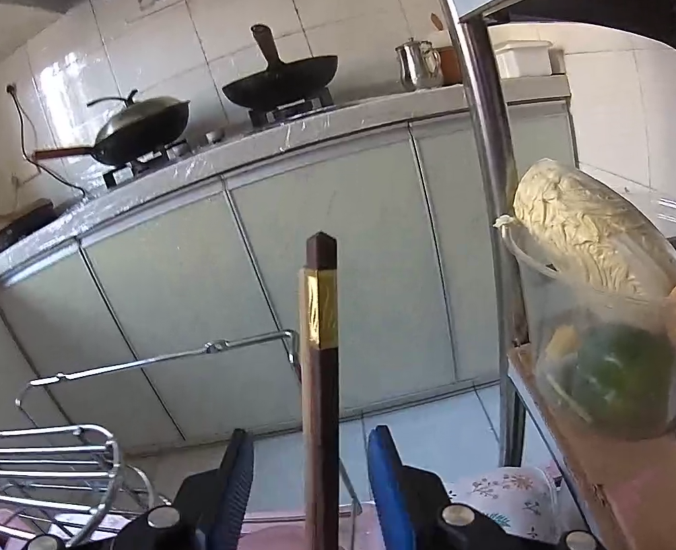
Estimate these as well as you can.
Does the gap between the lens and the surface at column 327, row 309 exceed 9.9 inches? no
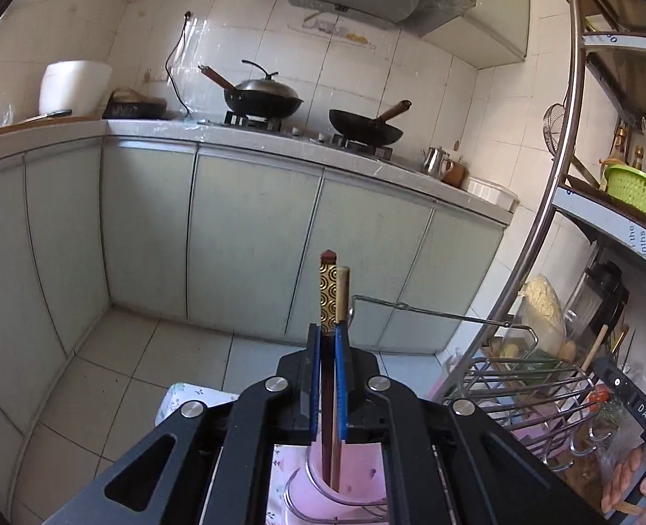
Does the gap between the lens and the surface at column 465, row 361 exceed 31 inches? no
